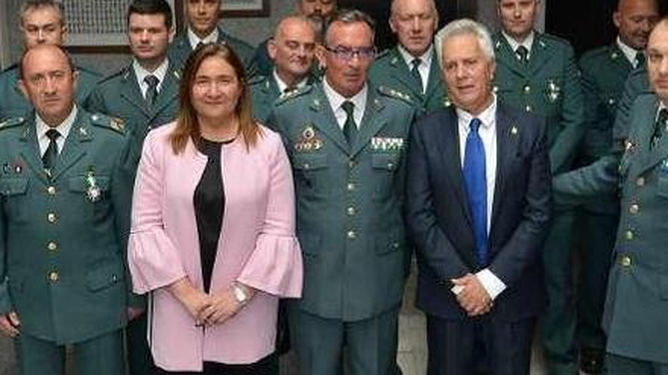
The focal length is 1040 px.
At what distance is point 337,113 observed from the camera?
348cm

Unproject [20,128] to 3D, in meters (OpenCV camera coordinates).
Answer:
(-1.05, -0.20, 3.48)

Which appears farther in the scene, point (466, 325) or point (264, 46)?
point (264, 46)

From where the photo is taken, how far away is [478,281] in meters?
3.24

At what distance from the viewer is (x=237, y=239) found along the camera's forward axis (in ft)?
10.6

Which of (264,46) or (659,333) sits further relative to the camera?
(264,46)

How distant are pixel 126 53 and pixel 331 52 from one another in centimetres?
383

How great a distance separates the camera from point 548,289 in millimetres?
4697

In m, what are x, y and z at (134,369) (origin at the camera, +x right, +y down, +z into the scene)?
(-0.84, 0.76, 4.32)

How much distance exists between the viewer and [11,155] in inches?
135

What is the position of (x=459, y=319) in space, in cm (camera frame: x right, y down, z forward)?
(41, 43, 339)

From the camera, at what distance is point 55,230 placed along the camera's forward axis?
3.40 m

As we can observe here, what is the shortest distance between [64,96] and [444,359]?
1522 millimetres

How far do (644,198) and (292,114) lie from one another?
1186 mm

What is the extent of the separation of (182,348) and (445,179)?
99 centimetres

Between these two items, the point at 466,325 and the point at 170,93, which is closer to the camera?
the point at 466,325

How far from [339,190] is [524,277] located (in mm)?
660

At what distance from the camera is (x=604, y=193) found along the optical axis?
11.0 ft

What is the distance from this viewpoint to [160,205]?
323 cm

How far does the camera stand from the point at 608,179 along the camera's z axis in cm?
328

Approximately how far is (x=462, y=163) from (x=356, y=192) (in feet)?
1.18
